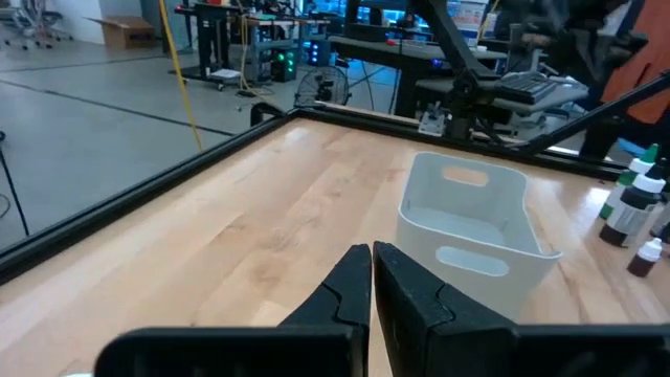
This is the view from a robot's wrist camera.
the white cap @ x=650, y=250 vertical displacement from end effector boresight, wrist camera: 14.1 cm down
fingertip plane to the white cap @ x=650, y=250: 24.5 cm
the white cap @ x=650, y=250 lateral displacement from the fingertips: 35.0 cm to the right
